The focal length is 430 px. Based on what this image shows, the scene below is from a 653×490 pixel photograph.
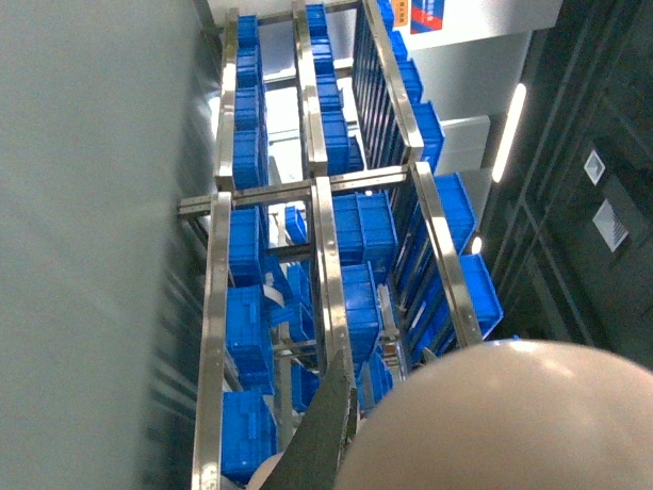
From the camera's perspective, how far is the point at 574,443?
60 millimetres

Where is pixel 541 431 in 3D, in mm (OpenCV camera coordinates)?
(32, 28, 63)

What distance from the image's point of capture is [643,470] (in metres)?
0.056

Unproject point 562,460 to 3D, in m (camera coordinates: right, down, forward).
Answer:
(0.034, 0.031, 0.059)

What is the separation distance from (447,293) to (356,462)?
188.5 cm

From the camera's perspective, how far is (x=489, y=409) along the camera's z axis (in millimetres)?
68

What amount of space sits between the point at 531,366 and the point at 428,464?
0.025 metres

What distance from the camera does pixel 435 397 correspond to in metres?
0.075

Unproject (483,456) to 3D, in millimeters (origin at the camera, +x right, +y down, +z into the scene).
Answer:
(24, 32, 63)

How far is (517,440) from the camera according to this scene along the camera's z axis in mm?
63

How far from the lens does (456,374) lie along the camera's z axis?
0.077m

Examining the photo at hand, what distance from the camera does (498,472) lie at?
2.39 inches

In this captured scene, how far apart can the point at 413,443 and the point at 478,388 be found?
0.015m

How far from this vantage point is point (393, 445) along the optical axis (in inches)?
2.80

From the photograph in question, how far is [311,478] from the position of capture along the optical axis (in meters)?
0.073
